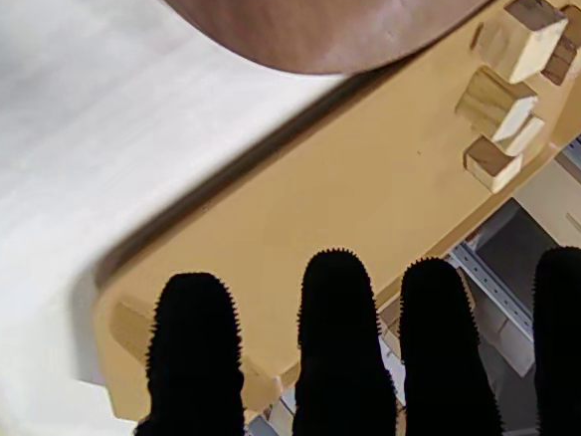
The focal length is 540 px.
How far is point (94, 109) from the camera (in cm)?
14.2
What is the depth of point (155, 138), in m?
0.163
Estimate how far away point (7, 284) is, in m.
0.162
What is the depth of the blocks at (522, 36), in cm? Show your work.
Physical size ≈ 3.1 cm
Edges: (500, 14), (547, 61)
Size in the image = √((547 − 500)² + (61 − 14)²) = 66 px
Depth = focal length × physical size / size in the image = 540 × 3.1 / 66 = 25.4 cm
